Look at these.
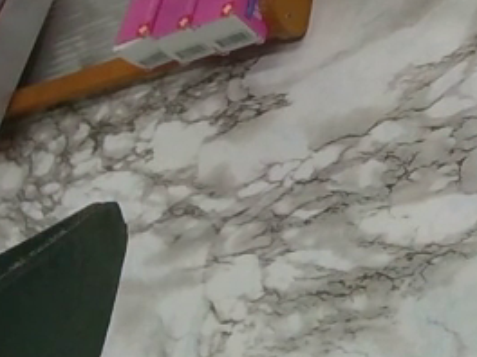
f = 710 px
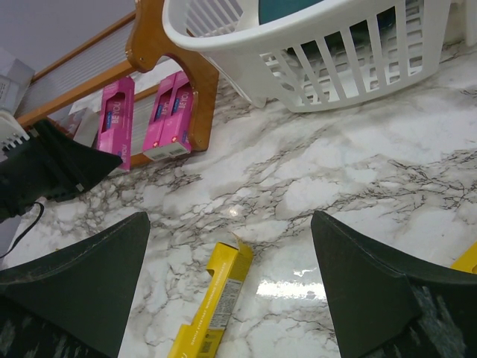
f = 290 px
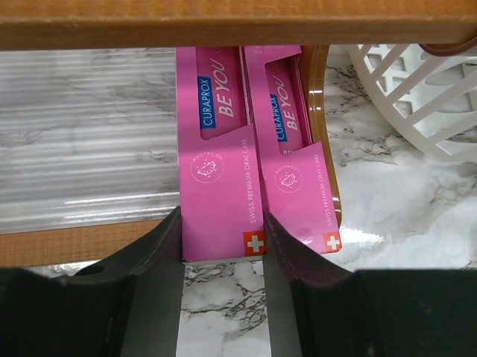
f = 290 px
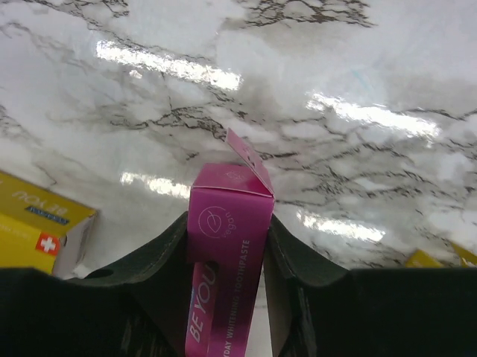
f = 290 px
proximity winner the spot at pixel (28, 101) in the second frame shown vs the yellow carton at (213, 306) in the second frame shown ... yellow carton at (213, 306) in the second frame shown
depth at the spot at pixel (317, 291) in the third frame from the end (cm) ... 29.2
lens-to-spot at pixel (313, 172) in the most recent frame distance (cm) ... 16.3
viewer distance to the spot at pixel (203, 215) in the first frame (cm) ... 46.6
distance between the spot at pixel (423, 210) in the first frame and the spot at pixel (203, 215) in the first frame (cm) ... 15.9
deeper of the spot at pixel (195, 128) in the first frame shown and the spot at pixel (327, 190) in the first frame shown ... spot at pixel (195, 128) in the first frame shown
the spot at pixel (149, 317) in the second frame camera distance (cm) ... 38.4
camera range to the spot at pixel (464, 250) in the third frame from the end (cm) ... 24.6
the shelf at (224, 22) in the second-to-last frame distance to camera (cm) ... 6.1
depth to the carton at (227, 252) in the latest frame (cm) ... 11.7
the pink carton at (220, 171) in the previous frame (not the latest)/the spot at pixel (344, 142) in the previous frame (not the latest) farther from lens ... spot at pixel (344, 142) in the previous frame (not the latest)
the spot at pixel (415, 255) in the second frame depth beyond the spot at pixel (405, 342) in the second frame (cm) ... 19.4
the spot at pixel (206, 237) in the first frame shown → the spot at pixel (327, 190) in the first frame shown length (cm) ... 9.1
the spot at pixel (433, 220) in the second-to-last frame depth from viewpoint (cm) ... 22.4
